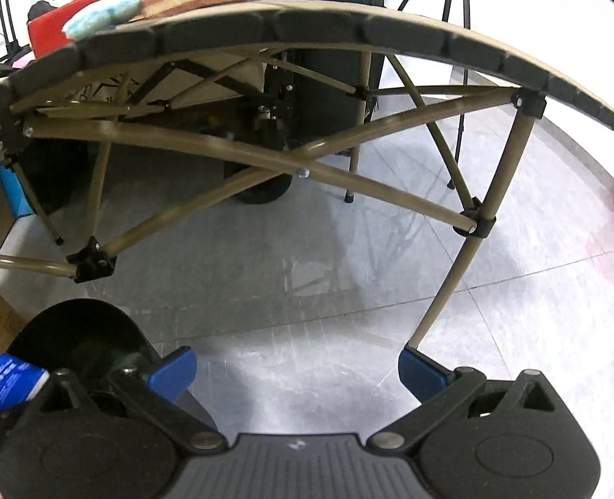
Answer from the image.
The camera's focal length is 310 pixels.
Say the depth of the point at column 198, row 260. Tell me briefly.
Roughly 65.1 centimetres.

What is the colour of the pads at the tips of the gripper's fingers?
The pads at the tips of the gripper's fingers are blue.

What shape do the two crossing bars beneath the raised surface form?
An X shape

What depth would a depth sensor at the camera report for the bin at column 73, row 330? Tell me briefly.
The bin at column 73, row 330 sits about 27.1 centimetres away.

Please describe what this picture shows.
The picture shows a black robotic gripper in front of a folding metal frame that supports a surface with a dark, curved edge, above a grey tiled floor.

